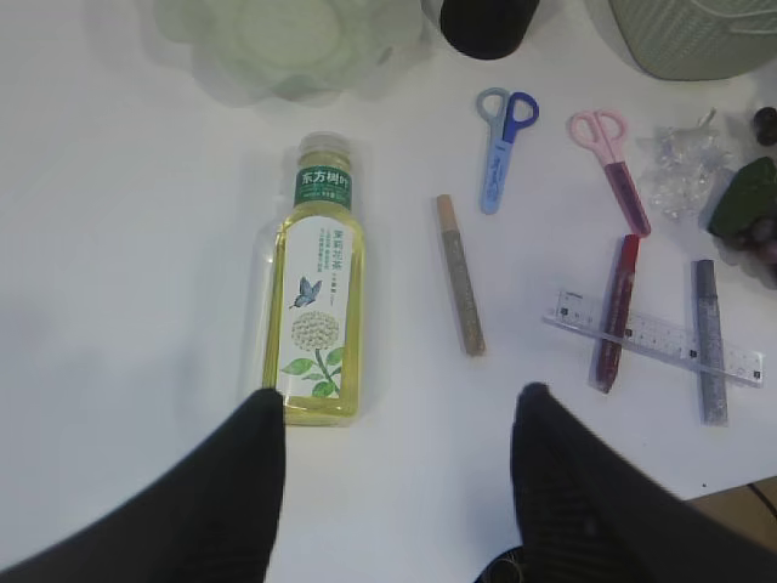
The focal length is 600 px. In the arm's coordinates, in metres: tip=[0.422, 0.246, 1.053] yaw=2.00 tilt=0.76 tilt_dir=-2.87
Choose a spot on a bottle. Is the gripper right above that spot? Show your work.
Bottle: pixel (313, 337)
Where the gripper would land: (325, 482)
Offset right in the image ~ -0.014 m
Offset up in the image ~ 0.080 m
Image right, in the arm's axes = (cos(yaw), sin(yaw)) = (cos(2.00), sin(2.00)) = (-0.416, 0.909)
Image up, in the arm's axes = (-sin(yaw), cos(yaw)) = (-0.909, -0.416)
Move = offset right * image right + offset up * image up = -0.014 * (-0.416, 0.909) + 0.080 * (-0.909, -0.416) = (-0.067, -0.046) m
New position = tip + move = (0.422, 0.246) + (-0.067, -0.046) = (0.355, 0.200) m
Length of the move = sqrt((-0.067)**2 + (-0.046)**2) = 0.081 m
Lined up (within 0.02 m)? 0.081 >= 0.02, so no
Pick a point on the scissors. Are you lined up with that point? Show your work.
Scissors: pixel (505, 128)
Where the gripper would land: (325, 482)
Offset right in the image ~ 0.137 m
Offset up in the image ~ 0.283 m
Image right, in the arm's axes = (cos(yaw), sin(yaw)) = (cos(2.00), sin(2.00)) = (-0.416, 0.909)
Image up, in the arm's axes = (-sin(yaw), cos(yaw)) = (-0.909, -0.416)
Move = offset right * image right + offset up * image up = 0.137 * (-0.416, 0.909) + 0.283 * (-0.909, -0.416) = (-0.314, 0.007) m
New position = tip + move = (0.422, 0.246) + (-0.314, 0.007) = (0.108, 0.253) m
Length of the move = sqrt((-0.314)**2 + 0.007**2) = 0.314 m
Lined up (within 0.02 m)? 0.314 >= 0.02, so no
